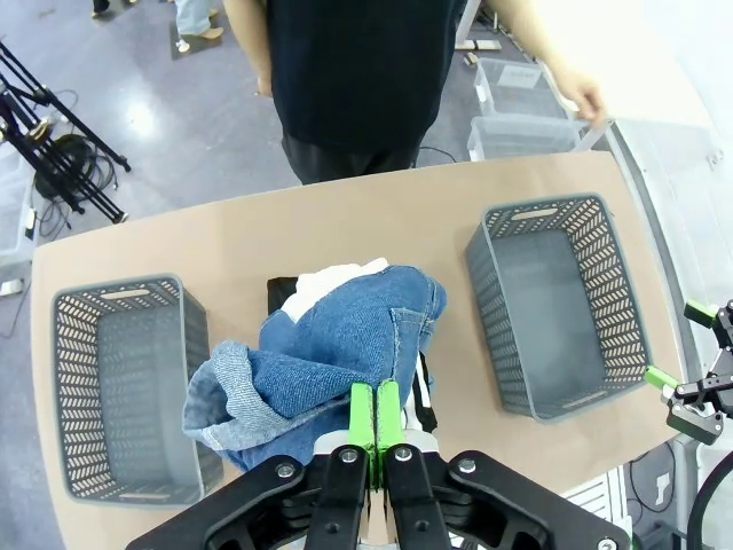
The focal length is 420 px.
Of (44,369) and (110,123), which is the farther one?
(110,123)

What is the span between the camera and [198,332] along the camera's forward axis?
1.823ft

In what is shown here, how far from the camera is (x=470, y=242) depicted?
0.63m

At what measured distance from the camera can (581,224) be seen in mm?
627

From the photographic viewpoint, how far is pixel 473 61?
187.0 cm

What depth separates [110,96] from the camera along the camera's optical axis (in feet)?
5.76

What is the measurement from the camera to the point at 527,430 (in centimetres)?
58.7

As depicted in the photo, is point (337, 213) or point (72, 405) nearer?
point (72, 405)

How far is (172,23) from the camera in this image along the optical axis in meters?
1.93

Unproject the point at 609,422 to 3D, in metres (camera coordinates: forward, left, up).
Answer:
(0.594, -0.423, -0.250)

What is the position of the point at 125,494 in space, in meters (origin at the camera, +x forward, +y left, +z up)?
(0.458, 0.336, -0.307)

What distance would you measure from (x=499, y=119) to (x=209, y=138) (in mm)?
1276

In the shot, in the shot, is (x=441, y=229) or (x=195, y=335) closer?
(x=195, y=335)

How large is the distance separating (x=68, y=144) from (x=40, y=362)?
5.286 feet

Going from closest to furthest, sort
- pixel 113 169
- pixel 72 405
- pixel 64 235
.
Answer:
pixel 72 405, pixel 64 235, pixel 113 169

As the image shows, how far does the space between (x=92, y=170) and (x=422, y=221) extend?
1.71 m

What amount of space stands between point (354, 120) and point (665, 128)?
5.434ft

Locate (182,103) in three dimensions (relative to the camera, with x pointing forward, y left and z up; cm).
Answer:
(175.2, 87.7, 83.7)

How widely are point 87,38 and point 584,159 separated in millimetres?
2814

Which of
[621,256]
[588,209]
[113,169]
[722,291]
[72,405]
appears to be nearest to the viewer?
[72,405]

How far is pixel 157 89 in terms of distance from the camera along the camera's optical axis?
1.77 meters

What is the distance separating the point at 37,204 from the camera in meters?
1.57

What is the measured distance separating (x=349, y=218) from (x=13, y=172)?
190.0 cm
